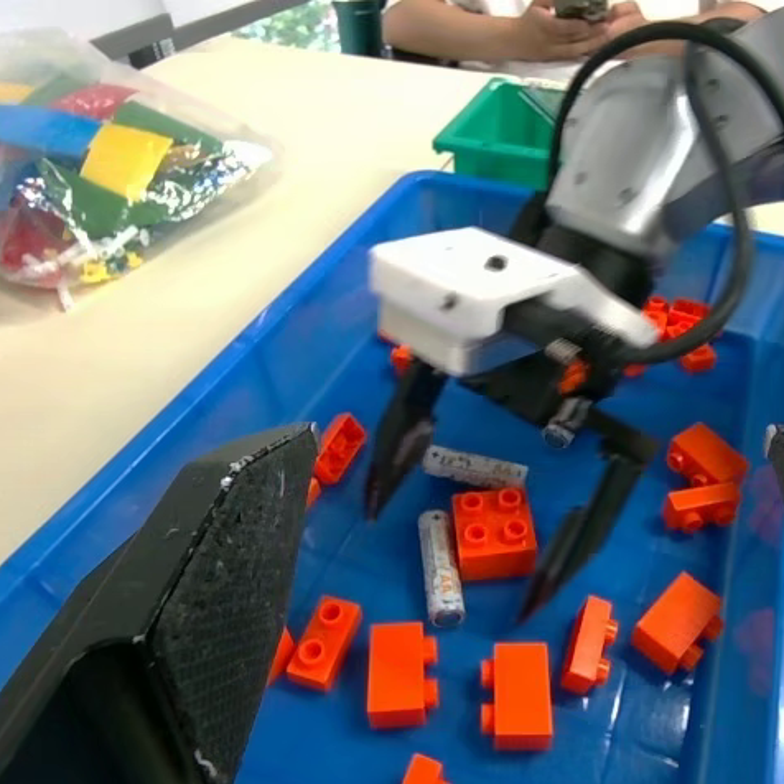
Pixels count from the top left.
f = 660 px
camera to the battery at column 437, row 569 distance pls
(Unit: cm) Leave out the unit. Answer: 24.5
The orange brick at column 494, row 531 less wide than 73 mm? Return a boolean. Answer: true
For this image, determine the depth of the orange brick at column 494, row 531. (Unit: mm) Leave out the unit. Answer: 255
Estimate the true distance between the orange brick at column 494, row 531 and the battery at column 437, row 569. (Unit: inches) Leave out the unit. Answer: 1.1
